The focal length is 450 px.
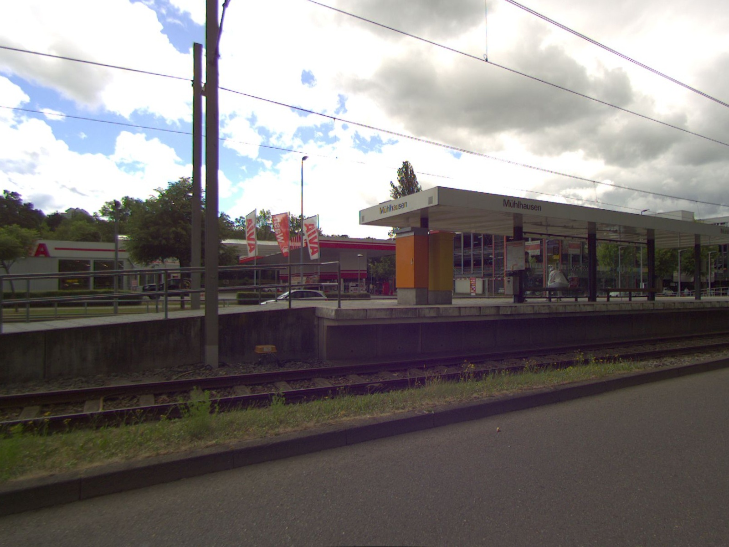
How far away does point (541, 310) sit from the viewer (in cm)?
1159

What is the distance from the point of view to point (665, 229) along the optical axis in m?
15.8

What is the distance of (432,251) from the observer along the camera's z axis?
12.5m

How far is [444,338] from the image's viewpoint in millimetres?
10812

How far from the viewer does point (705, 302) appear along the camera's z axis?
15667 millimetres

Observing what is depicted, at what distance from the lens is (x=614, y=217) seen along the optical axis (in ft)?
44.7

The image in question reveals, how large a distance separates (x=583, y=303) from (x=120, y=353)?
1125cm

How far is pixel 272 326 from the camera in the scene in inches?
367

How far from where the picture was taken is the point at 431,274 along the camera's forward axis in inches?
494

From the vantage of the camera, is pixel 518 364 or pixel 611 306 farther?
pixel 611 306

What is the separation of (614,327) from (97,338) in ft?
46.0

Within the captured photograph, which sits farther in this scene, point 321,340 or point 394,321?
point 394,321

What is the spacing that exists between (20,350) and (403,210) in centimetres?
844

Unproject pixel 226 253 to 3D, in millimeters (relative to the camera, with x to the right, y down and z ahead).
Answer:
(-8712, -1207, 28753)

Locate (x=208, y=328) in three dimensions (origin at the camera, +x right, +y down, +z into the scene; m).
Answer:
(-2.83, 0.97, 8.27)

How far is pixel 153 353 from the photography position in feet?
27.2

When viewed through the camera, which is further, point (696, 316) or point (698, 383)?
point (696, 316)

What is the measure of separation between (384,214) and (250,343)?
17.9ft

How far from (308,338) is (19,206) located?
81.9m

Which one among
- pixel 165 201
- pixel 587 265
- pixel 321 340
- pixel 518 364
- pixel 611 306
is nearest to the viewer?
pixel 518 364

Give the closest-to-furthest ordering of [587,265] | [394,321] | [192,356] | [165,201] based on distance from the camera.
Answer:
[192,356] → [394,321] → [587,265] → [165,201]

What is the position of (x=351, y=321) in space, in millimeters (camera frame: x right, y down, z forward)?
(-250, 925, 9005)

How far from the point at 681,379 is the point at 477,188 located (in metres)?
6.01
